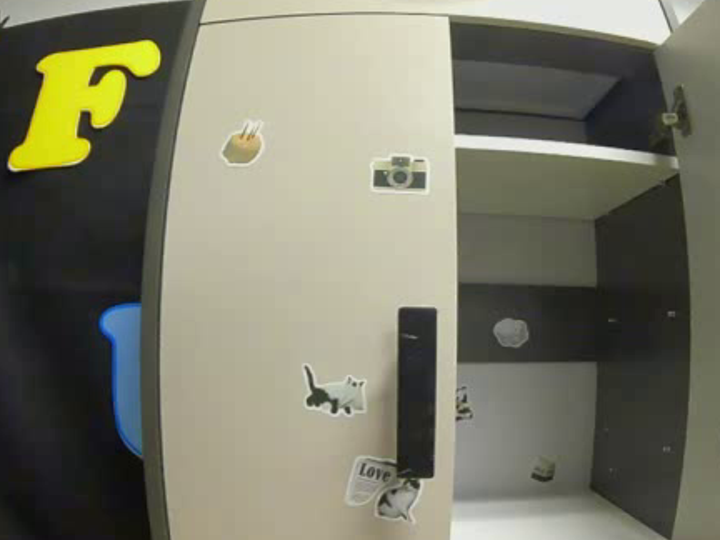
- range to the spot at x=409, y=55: 47.9 cm.
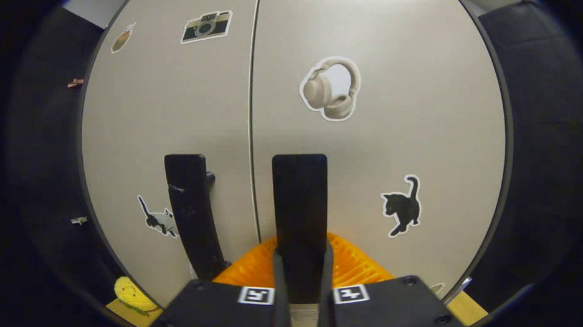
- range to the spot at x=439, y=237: 14.1 cm.
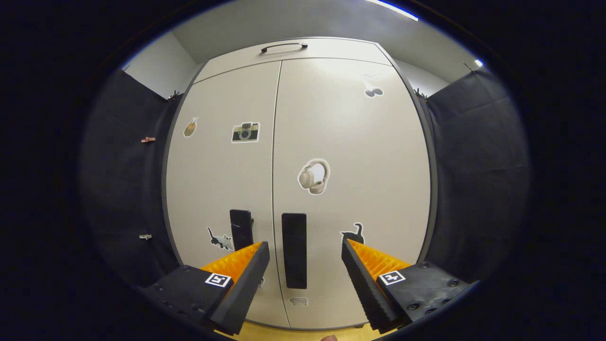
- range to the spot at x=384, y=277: 6.3 cm.
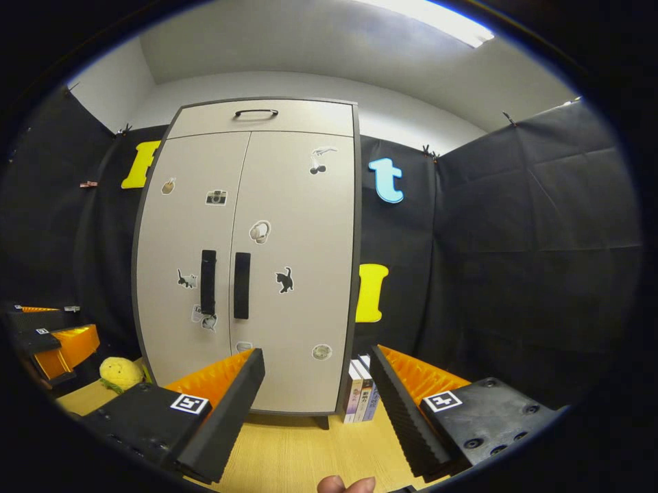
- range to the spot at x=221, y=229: 41.0 cm.
